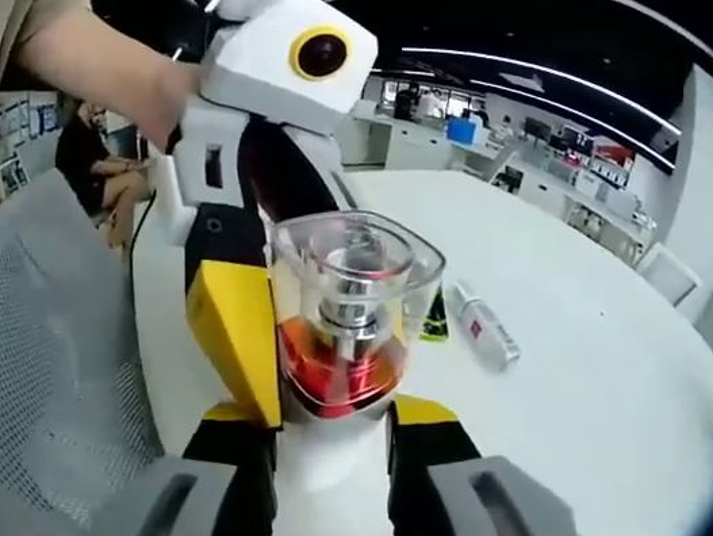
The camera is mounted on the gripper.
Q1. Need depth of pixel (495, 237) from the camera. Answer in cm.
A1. 55cm

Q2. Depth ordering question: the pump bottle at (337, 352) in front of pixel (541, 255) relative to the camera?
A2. yes

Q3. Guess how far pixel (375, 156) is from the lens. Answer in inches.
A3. 151in

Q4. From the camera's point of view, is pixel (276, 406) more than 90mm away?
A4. no

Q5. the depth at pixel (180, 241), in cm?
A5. 8cm

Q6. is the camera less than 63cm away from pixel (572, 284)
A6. yes

